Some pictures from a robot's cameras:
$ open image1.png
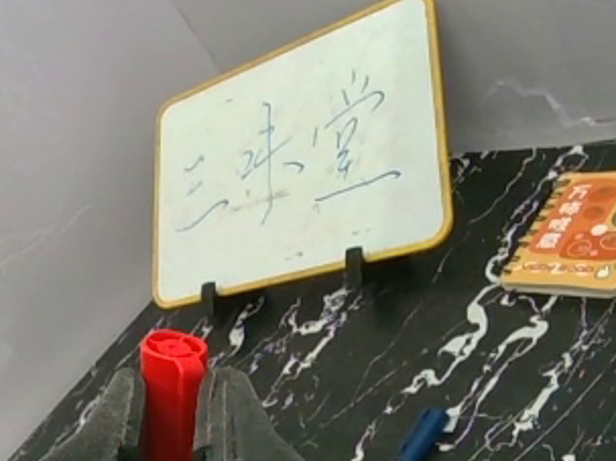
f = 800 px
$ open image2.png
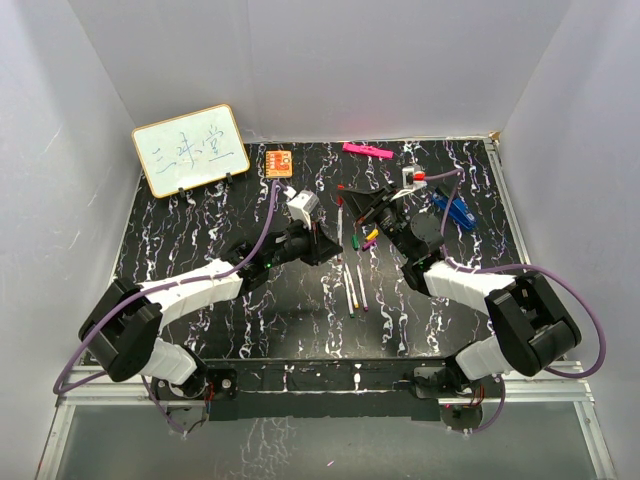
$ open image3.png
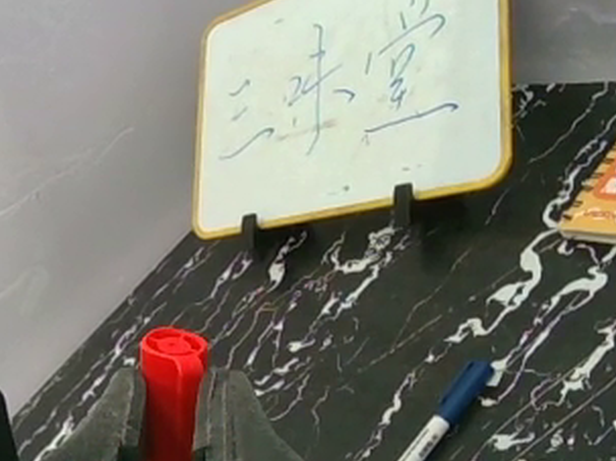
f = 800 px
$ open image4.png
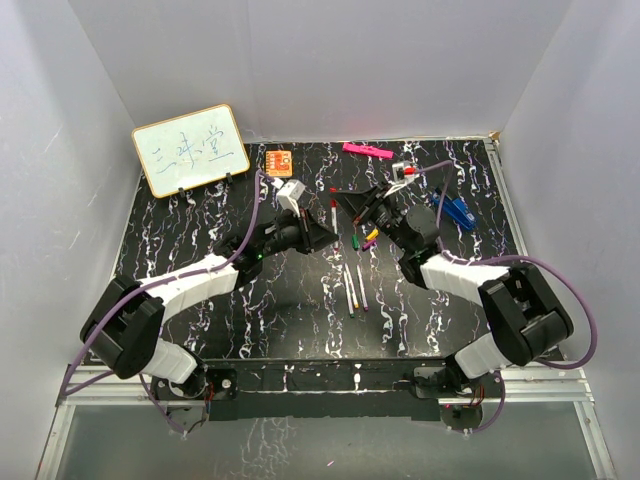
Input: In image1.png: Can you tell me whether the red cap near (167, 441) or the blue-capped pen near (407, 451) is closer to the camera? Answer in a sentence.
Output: The closer one is the red cap.
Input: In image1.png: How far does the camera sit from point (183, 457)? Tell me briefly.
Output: About 5.2 in from the camera.
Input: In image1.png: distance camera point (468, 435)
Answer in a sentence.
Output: Its depth is about 17.8 in.
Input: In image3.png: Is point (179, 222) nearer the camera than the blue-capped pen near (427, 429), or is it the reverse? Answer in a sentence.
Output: Pretty sure it's the blue-capped pen near (427, 429).
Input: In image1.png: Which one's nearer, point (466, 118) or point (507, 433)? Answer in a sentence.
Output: It's point (507, 433).
